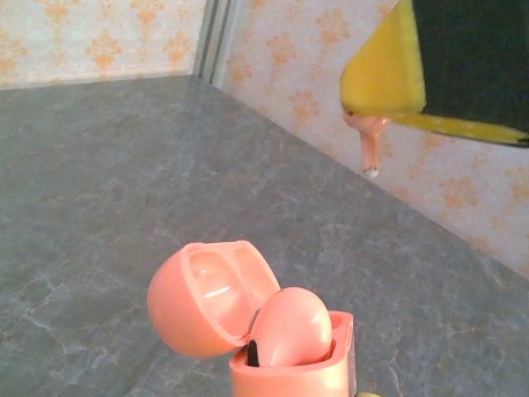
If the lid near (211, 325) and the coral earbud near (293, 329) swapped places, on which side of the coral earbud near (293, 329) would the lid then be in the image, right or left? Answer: right
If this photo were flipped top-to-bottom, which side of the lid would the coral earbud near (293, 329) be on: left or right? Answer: right
